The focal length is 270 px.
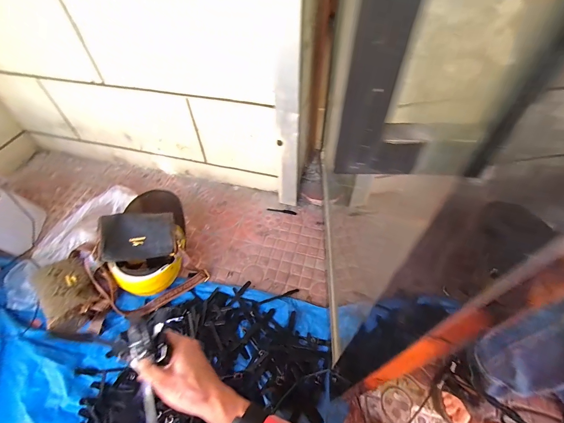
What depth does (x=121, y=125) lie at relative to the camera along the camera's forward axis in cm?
135.1

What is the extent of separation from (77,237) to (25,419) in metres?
0.544

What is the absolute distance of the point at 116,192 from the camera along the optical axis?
1.125m

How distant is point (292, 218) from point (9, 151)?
4.624 ft

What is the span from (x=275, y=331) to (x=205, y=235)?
0.474 metres

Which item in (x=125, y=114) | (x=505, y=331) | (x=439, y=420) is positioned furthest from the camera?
(x=125, y=114)

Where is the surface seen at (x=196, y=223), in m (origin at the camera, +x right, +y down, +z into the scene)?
(-0.359, 0.049, 1.135)

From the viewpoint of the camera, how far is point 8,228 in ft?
3.351

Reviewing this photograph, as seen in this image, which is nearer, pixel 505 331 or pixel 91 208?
pixel 505 331

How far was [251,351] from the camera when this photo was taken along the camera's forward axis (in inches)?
31.92

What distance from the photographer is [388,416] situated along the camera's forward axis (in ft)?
2.342

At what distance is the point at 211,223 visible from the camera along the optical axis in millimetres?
1140

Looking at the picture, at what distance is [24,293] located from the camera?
895 mm

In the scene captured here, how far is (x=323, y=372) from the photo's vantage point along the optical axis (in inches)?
30.20

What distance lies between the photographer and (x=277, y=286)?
943mm

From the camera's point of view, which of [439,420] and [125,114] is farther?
[125,114]

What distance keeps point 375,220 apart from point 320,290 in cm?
35.3

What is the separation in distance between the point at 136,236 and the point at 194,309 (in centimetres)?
29.6

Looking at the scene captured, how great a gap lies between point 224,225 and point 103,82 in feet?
2.547

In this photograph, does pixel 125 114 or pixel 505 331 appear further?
pixel 125 114

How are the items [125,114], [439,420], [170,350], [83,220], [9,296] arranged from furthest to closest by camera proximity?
[125,114]
[83,220]
[9,296]
[439,420]
[170,350]

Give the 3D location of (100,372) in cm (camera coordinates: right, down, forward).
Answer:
(-53.2, 47.2, 79.3)

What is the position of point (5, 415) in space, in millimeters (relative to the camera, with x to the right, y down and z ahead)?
(-735, 543, 720)
